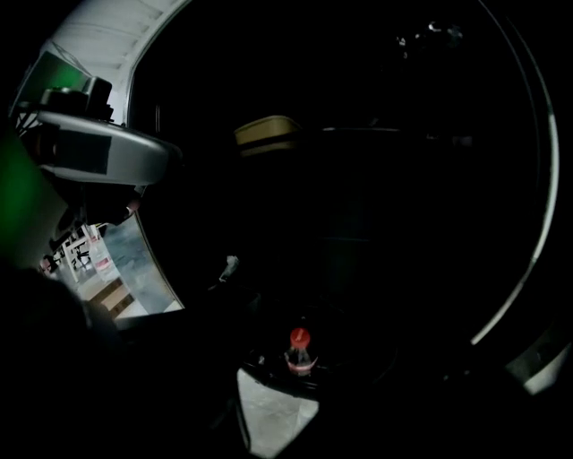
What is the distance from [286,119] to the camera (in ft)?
0.58
